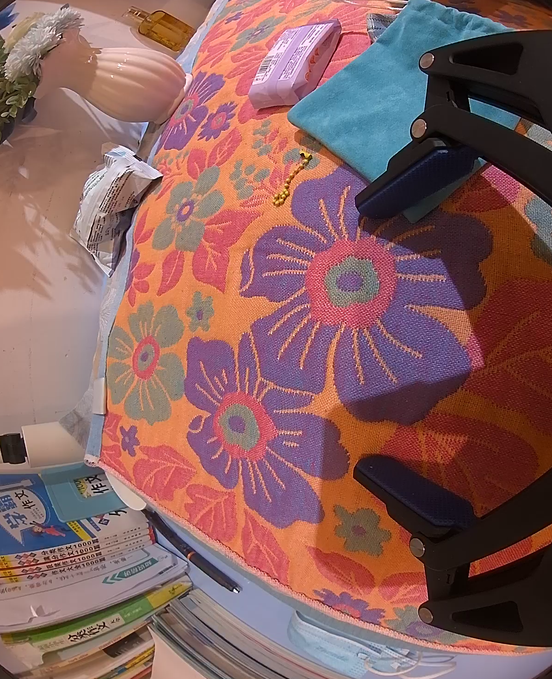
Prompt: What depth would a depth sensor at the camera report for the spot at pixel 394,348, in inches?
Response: 4.0

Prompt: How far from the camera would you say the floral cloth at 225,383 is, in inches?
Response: 6.2

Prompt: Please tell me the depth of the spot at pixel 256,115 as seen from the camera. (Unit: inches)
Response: 5.8

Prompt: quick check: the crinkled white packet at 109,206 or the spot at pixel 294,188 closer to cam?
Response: spot at pixel 294,188

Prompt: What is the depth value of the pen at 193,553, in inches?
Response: 7.6

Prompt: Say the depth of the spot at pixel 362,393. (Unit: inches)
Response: 4.3

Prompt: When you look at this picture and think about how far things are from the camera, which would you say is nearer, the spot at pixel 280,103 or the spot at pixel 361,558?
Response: spot at pixel 361,558

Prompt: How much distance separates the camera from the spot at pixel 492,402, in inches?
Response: 3.1

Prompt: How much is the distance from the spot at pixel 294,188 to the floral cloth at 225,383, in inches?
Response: 4.4

